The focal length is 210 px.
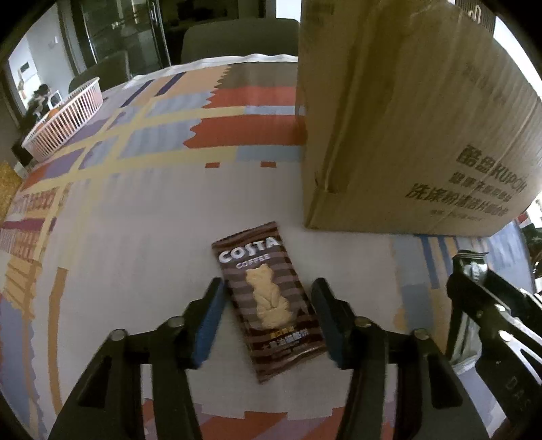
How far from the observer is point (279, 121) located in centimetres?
21.3

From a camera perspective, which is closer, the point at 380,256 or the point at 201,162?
the point at 380,256

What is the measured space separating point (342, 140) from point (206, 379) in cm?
14.3

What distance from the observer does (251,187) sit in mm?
164

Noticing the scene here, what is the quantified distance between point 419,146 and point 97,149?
35.7 cm

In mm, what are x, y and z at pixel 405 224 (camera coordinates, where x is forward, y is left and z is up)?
(125, -97, 4)

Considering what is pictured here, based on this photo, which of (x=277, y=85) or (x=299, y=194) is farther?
(x=277, y=85)

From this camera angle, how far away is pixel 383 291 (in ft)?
0.401

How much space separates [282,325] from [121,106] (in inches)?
18.22

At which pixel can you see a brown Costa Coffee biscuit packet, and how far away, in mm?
(271,298), 115 mm

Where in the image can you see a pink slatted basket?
(64, 122)

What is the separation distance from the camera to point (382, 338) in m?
0.062

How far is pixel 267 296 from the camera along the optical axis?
4.54 inches

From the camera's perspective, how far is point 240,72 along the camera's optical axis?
313mm

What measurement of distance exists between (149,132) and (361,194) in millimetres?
257

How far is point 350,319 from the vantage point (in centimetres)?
7.9

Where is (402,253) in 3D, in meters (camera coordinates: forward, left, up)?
(0.135, -0.103, -0.018)

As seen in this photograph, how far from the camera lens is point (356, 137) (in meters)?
0.070

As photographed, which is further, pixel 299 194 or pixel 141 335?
pixel 299 194
